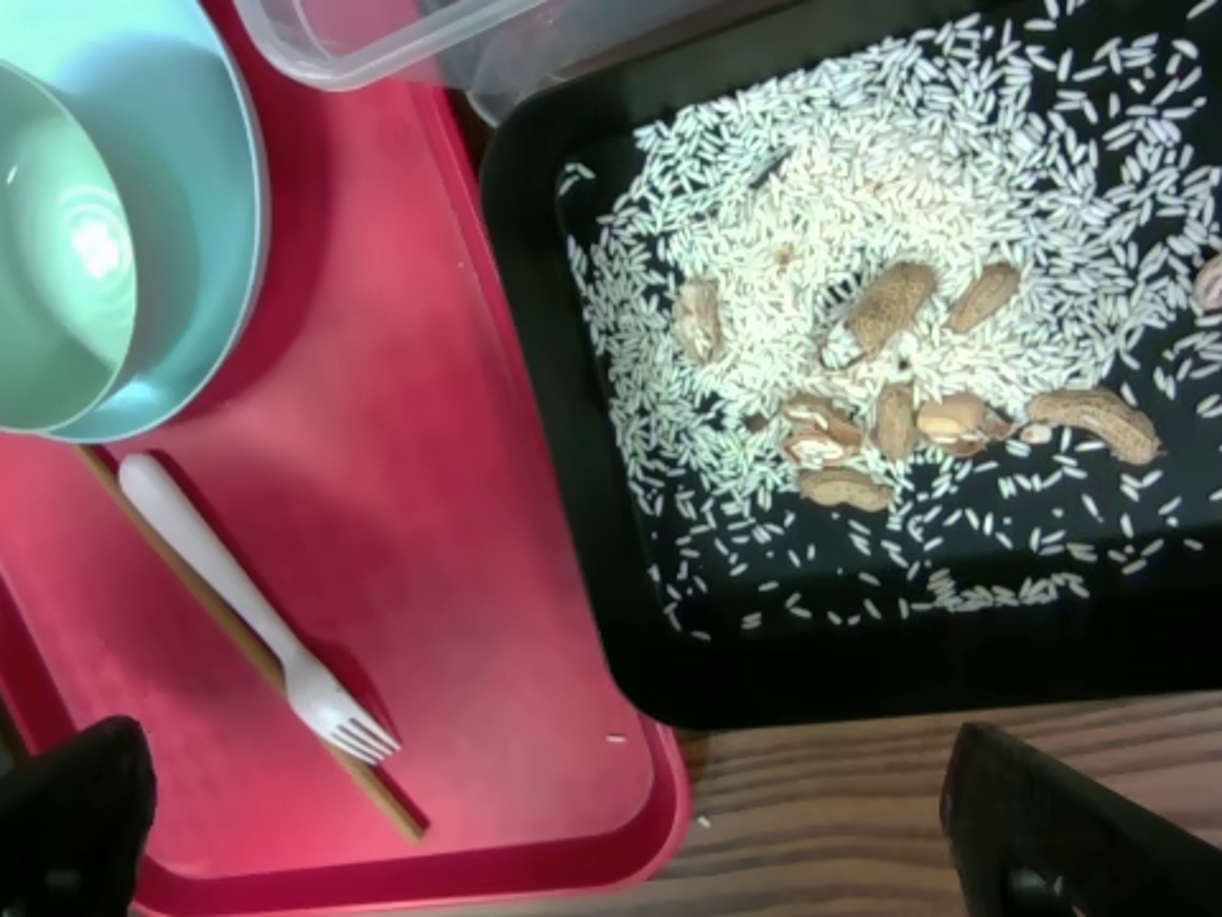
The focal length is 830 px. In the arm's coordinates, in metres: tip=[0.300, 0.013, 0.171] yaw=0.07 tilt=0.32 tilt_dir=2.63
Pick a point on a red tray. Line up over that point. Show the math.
Red tray: pixel (355, 449)
Spot straight below the gripper: (700, 430)
Offset right in the image ≈ -0.123 m
Offset up in the image ≈ -0.015 m
Image right, in the arm's axes = (cos(yaw), sin(yaw)) = (cos(0.07), sin(0.07)) = (0.998, 0.070)
Image up, in the arm's axes = (-sin(yaw), cos(yaw)) = (-0.070, 0.998)
Move = offset right × image right + offset up × image up = -0.123 × (0.998, 0.070) + (-0.015) × (-0.070, 0.998) = (-0.122, -0.024) m
Goal = tip + move = (0.300, 0.013) + (-0.122, -0.024) = (0.178, -0.011) m
Length of the move = √((-0.122)² + (-0.024)²) = 0.124 m
Lined up already (within 0.02 m)? 0.124 ≥ 0.02, so no
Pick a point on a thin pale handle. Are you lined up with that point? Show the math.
Thin pale handle: pixel (151, 487)
Spot straight below the gripper: (700, 430)
Offset right in the image ≈ -0.211 m
Offset up in the image ≈ -0.036 m
Image right, in the arm's axes = (cos(yaw), sin(yaw)) = (cos(0.07), sin(0.07)) = (0.998, 0.070)
Image up, in the arm's axes = (-sin(yaw), cos(yaw)) = (-0.070, 0.998)
Move = offset right × image right + offset up × image up = -0.211 × (0.998, 0.070) + (-0.036) × (-0.070, 0.998) = (-0.208, -0.051) m
Goal = tip + move = (0.300, 0.013) + (-0.208, -0.051) = (0.092, -0.038) m
Length of the move = √((-0.208)² + (-0.051)²) = 0.214 m
Lined up (within 0.02 m)? 0.214 ≥ 0.02, so no
